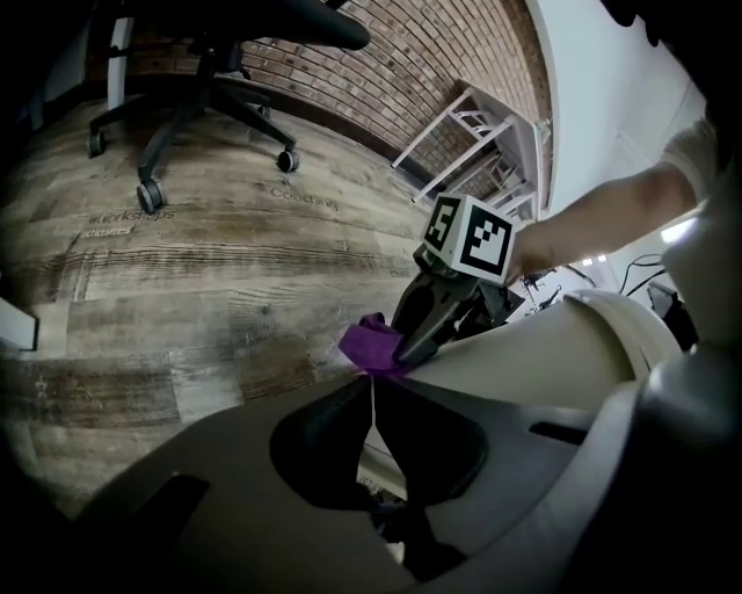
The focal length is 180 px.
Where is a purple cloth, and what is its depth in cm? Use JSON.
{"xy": [369, 343], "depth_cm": 19.8}
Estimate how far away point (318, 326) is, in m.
0.33
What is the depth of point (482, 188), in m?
1.60
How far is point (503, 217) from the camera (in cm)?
13.1
